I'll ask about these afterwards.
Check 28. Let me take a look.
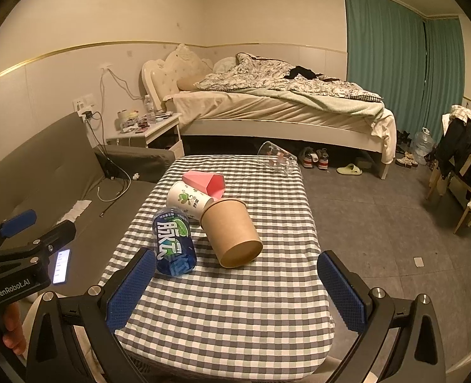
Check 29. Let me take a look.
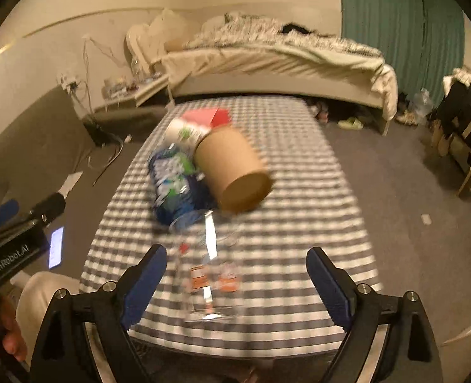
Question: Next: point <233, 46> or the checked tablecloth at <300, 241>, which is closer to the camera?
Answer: The checked tablecloth at <300, 241>.

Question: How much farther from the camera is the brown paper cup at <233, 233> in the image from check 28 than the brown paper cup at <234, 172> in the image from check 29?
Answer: 69mm.

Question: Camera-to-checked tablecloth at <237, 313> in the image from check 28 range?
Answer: 242mm.

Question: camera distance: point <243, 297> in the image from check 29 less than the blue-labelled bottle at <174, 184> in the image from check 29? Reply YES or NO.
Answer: YES.

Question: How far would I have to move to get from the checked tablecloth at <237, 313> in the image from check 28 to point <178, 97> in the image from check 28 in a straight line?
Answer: 1622mm.

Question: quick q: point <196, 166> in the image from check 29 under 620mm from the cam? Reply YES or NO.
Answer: YES.

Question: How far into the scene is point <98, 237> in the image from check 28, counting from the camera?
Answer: 621mm.

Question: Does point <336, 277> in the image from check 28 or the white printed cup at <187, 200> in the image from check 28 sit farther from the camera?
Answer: The white printed cup at <187, 200> in the image from check 28.

